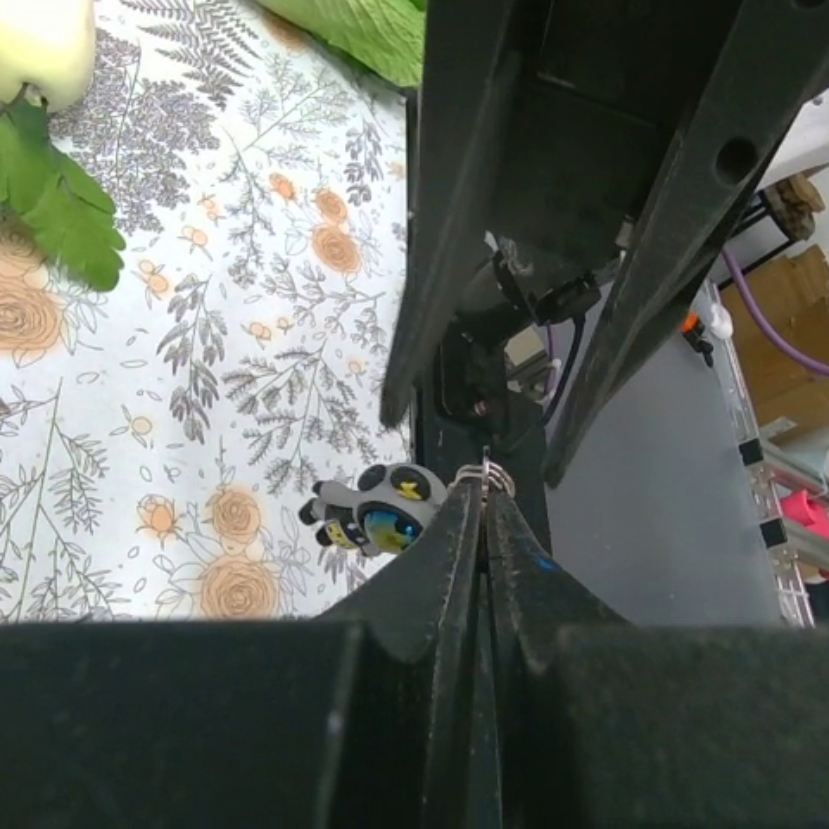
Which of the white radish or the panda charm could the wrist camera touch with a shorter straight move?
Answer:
the panda charm
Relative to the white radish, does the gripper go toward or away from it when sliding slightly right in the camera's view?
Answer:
away from
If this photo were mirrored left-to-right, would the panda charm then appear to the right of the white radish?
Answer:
no
